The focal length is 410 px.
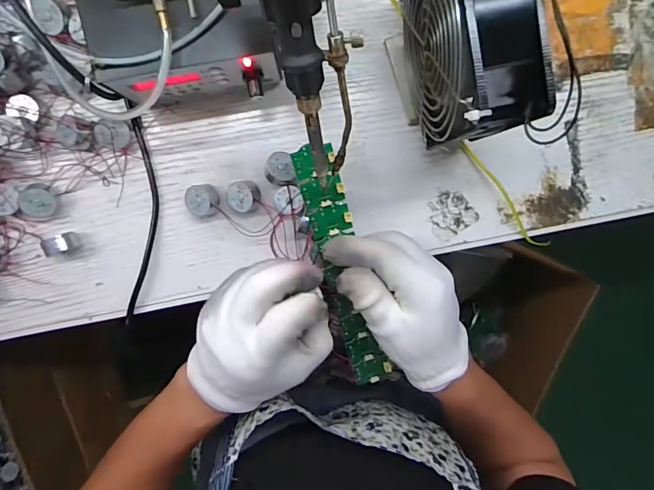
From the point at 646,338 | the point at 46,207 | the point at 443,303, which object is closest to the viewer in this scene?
the point at 443,303

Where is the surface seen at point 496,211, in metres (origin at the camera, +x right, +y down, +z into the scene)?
(0.142, -0.028, 0.339)

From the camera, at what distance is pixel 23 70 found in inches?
11.91

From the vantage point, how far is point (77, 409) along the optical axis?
539 millimetres

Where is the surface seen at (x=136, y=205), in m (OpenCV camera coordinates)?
(-0.150, -0.031, 0.326)

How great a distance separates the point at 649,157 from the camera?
0.338 meters

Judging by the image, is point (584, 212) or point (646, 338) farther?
point (646, 338)

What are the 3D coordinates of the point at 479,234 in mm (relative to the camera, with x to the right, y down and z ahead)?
(129, -9, 341)

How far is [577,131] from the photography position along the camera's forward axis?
1.095ft

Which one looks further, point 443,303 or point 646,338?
point 646,338

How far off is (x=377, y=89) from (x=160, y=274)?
231mm

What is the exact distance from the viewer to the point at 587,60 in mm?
327

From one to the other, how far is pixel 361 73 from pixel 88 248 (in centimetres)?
25.9

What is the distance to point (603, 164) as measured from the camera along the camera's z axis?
0.338 m

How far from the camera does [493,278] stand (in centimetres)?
91.2

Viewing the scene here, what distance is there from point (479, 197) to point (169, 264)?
0.260 metres

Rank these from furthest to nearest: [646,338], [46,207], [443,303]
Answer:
[646,338] > [46,207] > [443,303]

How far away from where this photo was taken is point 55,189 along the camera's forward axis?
1.045ft

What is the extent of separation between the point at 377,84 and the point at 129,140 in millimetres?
198

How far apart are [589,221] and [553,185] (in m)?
0.044

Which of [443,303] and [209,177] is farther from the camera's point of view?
[209,177]

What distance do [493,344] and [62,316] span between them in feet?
2.864

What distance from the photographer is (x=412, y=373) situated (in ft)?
0.968
